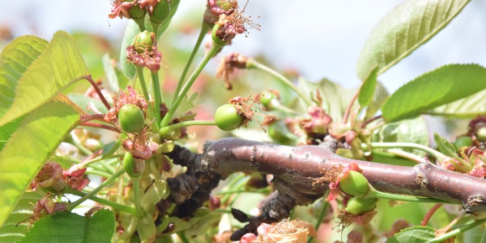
How long is it, the green stem at column 402, row 197?
=> About 1.0 inches.
What's the length of the vector from the green stem at column 402, row 197 to the green unripe cherry at column 354, row 184?
=> About 0.6 inches.
Which is the closer of the two, the sunlit leaf at column 404, row 133 or the green stem at column 402, row 197?
=> The green stem.
